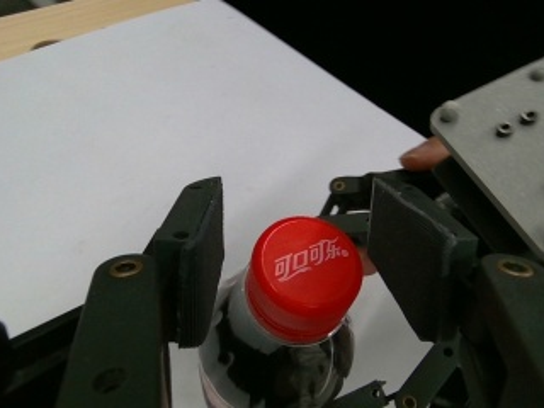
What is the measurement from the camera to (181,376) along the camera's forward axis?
0.814 feet

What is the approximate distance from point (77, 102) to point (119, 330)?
0.355 metres

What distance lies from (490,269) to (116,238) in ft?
0.893

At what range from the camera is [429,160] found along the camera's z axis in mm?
168

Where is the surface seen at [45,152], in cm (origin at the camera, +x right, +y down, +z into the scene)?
(-19.3, -4.4, 31.2)

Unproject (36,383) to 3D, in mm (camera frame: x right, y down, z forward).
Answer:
(-41, 31, 63)

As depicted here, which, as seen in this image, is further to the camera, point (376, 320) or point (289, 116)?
point (289, 116)

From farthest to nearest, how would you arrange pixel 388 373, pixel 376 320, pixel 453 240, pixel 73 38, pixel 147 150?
1. pixel 73 38
2. pixel 147 150
3. pixel 376 320
4. pixel 388 373
5. pixel 453 240

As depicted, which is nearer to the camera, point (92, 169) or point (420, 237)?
point (420, 237)

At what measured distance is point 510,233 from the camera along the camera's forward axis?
0.412ft

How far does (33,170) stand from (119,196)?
0.233 feet

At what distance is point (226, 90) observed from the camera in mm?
424

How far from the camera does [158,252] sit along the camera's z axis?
0.260 feet

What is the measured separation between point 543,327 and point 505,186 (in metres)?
0.068

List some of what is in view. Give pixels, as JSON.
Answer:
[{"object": "red cap", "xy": [306, 277]}]

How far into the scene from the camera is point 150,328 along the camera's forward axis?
0.059m

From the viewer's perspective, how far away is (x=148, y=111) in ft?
1.222

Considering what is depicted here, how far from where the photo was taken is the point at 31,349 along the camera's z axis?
66 millimetres
